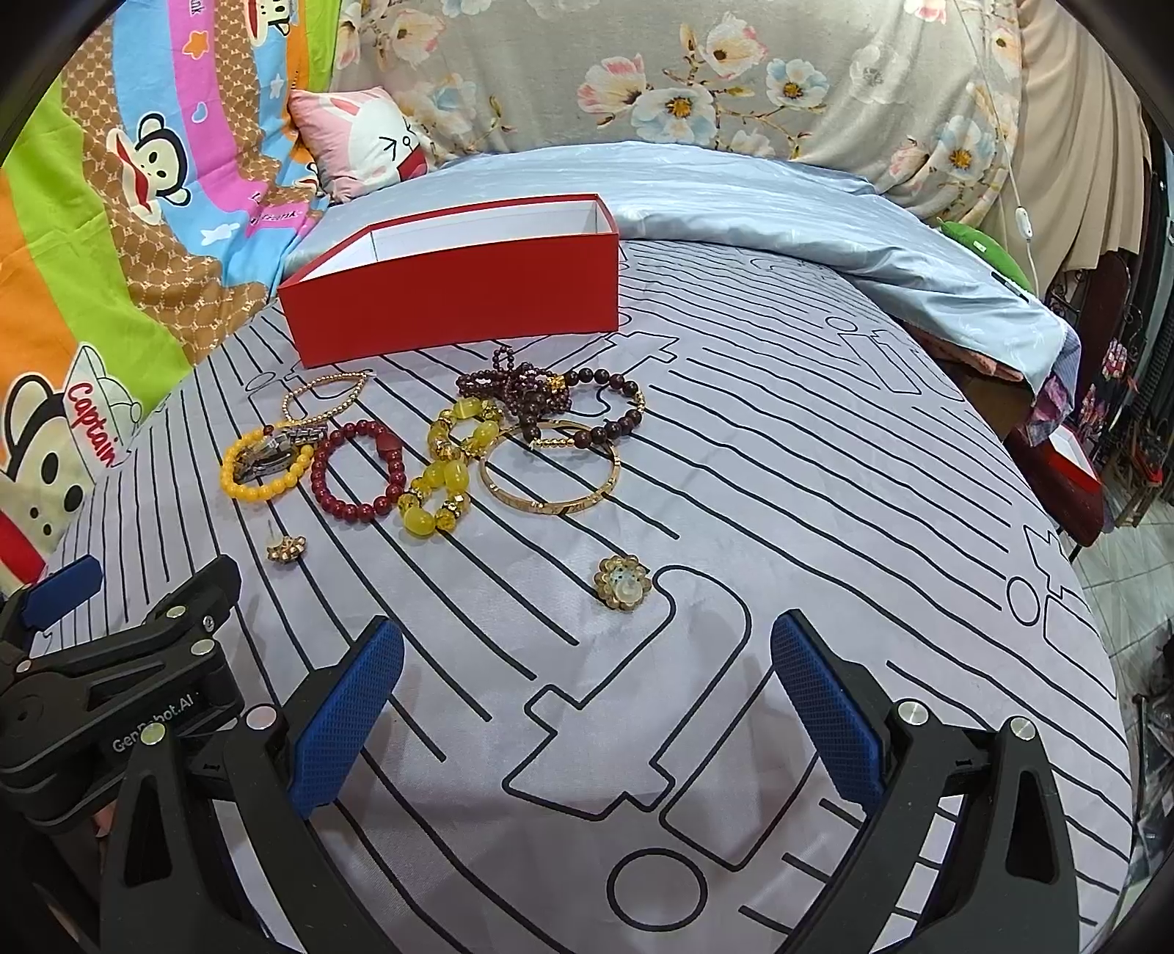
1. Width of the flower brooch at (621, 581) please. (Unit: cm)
1.9 cm.
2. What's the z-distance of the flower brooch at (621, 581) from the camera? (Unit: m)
0.146 m.
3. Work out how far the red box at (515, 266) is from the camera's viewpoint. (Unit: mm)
239 mm.
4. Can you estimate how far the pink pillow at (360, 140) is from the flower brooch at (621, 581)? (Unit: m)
1.118 m.
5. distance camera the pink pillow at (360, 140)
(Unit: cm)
69.2 cm.
